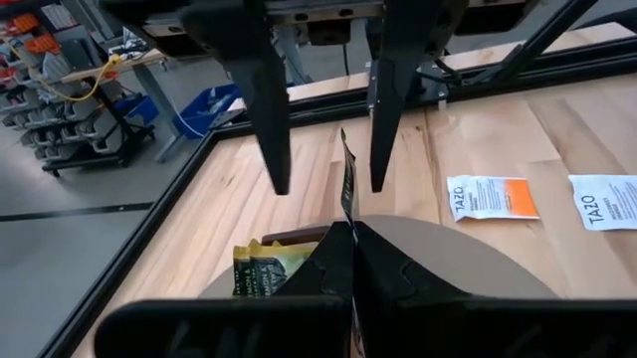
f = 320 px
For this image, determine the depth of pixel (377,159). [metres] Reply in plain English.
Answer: From where the picture was taken, pixel (377,159) is about 0.127 m away.
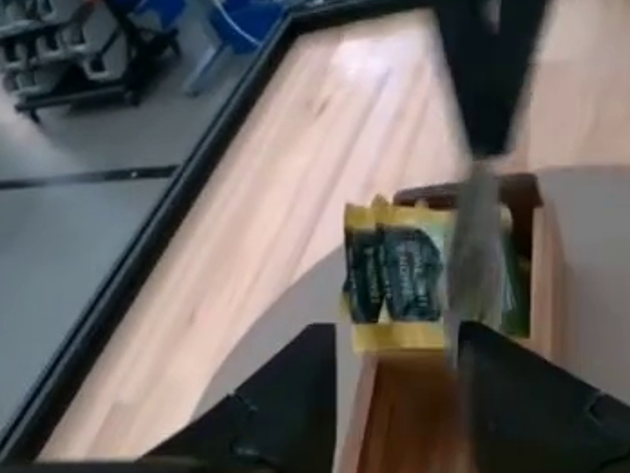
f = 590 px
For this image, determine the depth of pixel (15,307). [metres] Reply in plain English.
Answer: From where the picture was taken, pixel (15,307) is about 2.143 m away.
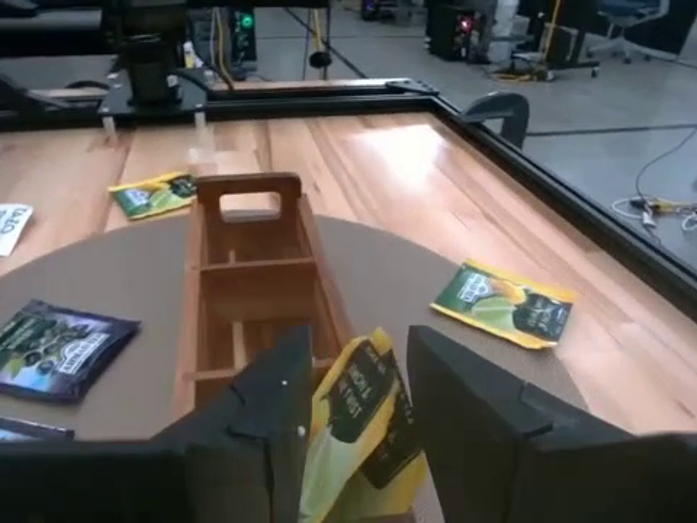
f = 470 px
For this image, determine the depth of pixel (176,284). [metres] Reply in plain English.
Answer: From where the picture was taken, pixel (176,284) is about 0.313 m away.
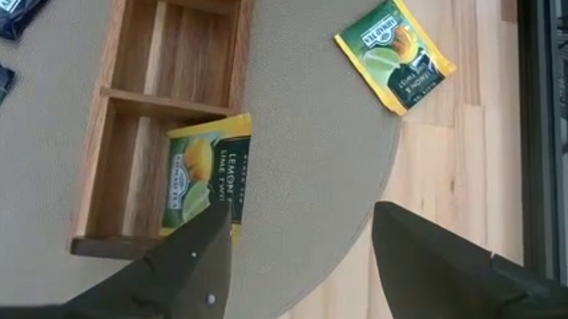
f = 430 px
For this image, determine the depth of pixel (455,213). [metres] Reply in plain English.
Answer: From where the picture was taken, pixel (455,213) is about 0.330 m away.
